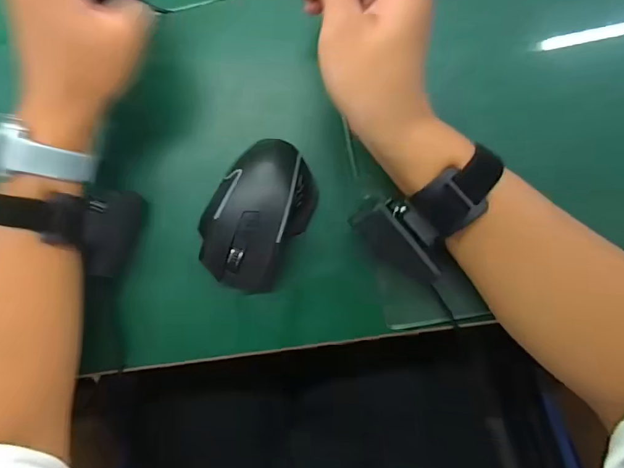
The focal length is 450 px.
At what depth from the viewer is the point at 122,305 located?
1.176ft

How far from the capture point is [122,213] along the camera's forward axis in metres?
0.341

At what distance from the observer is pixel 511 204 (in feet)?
0.945

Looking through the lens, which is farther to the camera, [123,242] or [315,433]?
[315,433]

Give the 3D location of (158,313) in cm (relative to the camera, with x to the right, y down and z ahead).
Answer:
(-12.9, 6.7, 36.3)

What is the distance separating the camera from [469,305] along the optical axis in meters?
0.349

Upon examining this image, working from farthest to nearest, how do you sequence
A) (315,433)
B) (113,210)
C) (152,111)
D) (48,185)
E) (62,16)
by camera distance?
(315,433) > (152,111) > (113,210) > (48,185) > (62,16)

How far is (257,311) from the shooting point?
36.7 centimetres

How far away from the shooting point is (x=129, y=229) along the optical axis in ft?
1.144

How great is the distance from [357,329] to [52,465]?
23.4 centimetres

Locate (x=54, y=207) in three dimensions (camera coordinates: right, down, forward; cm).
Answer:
(-18.5, -1.9, 29.9)

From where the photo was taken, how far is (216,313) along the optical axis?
36.8cm

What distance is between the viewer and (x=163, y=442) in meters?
0.493

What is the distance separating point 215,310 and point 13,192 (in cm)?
17.6

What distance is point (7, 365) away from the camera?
28.1 cm

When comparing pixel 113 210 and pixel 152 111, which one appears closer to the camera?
pixel 113 210

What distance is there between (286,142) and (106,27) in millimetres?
158

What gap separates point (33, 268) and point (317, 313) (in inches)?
8.48

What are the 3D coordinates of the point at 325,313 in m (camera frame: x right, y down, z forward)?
(0.009, 0.064, 0.366)

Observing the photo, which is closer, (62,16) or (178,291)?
(62,16)

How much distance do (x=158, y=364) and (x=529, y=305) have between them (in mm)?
278

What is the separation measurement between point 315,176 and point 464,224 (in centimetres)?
12.8

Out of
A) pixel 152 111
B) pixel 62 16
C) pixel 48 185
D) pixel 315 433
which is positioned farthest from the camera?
pixel 315 433
